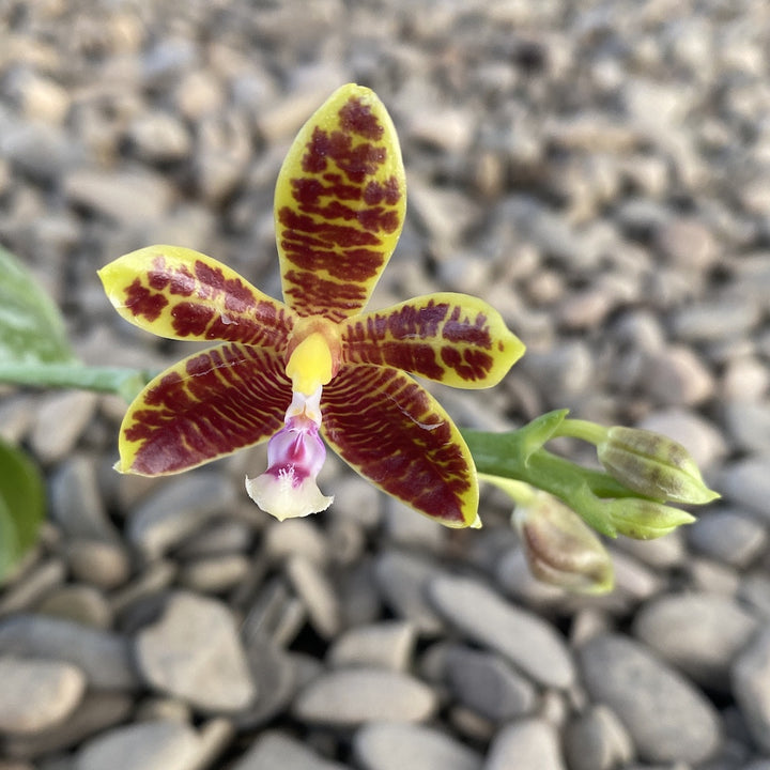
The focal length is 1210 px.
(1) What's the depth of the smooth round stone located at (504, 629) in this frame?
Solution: Approximately 226 millimetres.
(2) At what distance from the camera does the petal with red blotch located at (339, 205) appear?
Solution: Roughly 163 millimetres from the viewpoint.
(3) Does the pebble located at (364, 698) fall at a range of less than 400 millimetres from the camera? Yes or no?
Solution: yes
